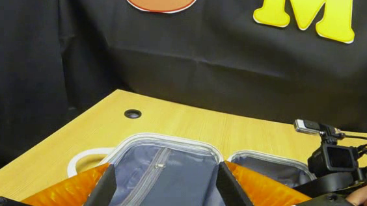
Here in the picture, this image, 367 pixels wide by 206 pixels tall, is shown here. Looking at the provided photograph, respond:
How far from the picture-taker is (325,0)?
16.55 inches

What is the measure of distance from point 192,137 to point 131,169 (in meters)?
0.23

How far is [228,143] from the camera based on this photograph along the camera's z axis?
520mm

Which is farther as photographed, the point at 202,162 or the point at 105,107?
the point at 105,107

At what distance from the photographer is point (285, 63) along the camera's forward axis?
1.784 feet

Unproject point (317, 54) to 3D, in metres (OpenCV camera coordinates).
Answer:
(0.402, -0.149, 0.503)

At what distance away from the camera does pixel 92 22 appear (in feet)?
1.97

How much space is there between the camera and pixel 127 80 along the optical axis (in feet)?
2.28

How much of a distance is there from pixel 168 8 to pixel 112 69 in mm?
312

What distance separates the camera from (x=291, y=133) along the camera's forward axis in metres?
0.59

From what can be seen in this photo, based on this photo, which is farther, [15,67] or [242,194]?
[15,67]

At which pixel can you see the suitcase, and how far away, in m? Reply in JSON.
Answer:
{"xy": [171, 139], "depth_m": 0.401}

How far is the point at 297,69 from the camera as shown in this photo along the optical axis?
54.3 cm

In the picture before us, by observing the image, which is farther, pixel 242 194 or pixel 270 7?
pixel 270 7

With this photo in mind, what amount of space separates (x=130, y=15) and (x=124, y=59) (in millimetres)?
166

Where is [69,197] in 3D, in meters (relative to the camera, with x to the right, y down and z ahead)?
(-0.060, 0.061, 0.090)

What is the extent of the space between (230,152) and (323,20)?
0.49 meters

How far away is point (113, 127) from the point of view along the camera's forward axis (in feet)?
1.68
